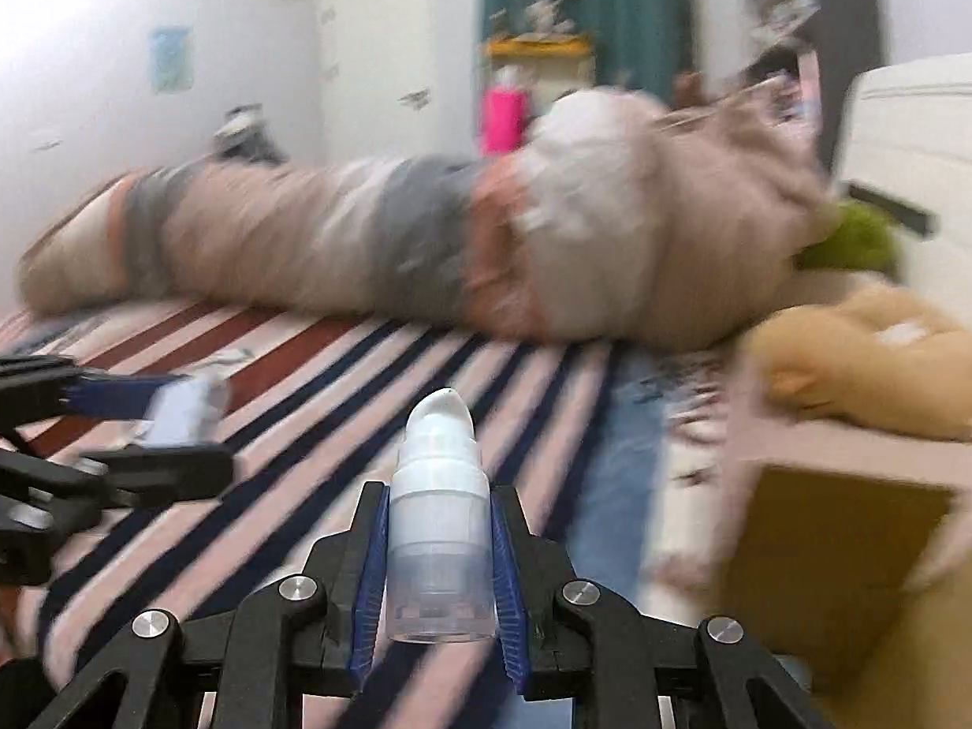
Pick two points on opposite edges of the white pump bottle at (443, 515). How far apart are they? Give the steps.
Physical size ≈ 2.4 cm
Opposite edges: (388, 517), (493, 514)
Apparent size = √((493 − 388)² + (517 − 514)²) = 105 px
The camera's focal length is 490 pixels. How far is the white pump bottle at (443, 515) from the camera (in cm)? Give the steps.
Distance = focal length × physical size ÷ apparent size = 490 × 2.4 ÷ 105 = 11.2 cm
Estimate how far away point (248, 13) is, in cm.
238.4
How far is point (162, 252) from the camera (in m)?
0.81
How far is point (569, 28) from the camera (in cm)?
217.5
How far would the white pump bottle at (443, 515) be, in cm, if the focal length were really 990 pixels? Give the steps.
Distance = focal length × physical size ÷ apparent size = 990 × 2.4 ÷ 105 = 22.6 cm
